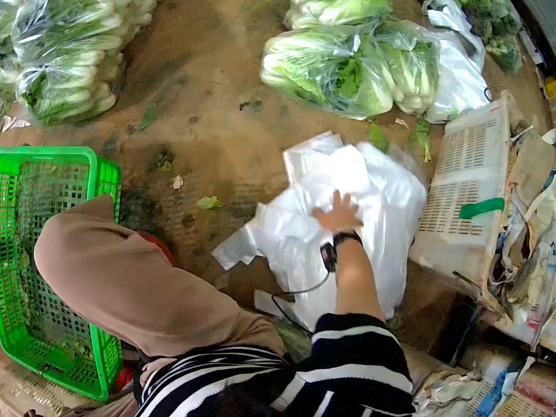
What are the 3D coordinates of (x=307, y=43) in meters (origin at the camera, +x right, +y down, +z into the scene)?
(0.083, -0.398, 0.500)

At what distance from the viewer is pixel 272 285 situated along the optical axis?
651 mm

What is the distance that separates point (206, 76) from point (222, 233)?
0.456 meters

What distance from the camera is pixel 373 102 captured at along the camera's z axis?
0.550m

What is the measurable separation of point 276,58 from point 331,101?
0.598ft

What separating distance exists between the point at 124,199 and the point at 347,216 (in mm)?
613

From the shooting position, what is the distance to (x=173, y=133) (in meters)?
0.603

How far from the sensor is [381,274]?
715 mm

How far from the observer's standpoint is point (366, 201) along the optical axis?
685 mm

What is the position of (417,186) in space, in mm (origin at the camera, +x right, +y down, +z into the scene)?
(467, -73, 730)

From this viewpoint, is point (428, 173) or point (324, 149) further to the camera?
point (428, 173)

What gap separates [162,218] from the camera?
60.5 centimetres

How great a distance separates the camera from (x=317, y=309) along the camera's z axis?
0.614 m

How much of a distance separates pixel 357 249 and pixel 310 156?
0.297 m

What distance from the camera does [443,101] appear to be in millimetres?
739

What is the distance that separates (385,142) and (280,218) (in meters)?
0.434

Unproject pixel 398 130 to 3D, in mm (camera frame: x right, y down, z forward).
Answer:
(427, -268, 759)

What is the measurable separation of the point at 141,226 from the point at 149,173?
14.6cm

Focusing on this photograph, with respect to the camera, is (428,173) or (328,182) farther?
(428,173)

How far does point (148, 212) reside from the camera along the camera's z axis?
23.40 inches

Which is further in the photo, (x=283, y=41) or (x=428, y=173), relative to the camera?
(x=428, y=173)
